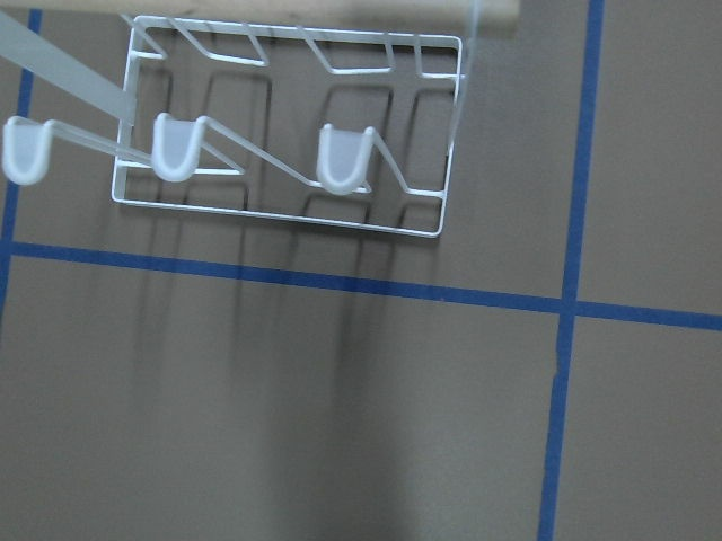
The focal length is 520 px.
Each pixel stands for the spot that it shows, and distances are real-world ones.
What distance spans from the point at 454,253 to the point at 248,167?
0.504 ft

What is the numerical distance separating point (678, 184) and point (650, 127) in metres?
0.041

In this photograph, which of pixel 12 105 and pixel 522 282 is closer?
pixel 522 282

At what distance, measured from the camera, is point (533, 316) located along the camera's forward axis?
343 mm

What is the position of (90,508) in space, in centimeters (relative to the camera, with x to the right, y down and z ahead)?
(-19.2, 17.0, 36.8)

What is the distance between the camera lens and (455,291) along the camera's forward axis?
1.143 ft

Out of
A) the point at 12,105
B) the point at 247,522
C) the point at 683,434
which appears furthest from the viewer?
the point at 12,105

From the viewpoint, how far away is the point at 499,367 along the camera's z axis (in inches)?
13.54

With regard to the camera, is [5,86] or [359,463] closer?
[359,463]

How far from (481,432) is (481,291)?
0.093 metres

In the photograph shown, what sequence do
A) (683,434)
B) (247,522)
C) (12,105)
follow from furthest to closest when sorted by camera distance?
(12,105) > (247,522) > (683,434)

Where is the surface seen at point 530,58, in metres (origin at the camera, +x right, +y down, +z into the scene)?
(0.113, -0.141, 0.348)

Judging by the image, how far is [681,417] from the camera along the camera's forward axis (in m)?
0.332

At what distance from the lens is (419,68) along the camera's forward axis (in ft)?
1.155

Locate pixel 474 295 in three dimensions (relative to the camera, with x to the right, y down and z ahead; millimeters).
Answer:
(75, 18, 347)

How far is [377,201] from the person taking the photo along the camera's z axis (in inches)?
13.94

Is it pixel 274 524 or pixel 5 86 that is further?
pixel 5 86

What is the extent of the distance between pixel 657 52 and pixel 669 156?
0.227 ft

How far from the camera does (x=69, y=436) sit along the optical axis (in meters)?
0.371

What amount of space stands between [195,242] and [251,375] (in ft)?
0.331

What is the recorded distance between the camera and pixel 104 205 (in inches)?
14.72

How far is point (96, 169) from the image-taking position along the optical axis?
37.5 centimetres

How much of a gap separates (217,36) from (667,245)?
0.334m
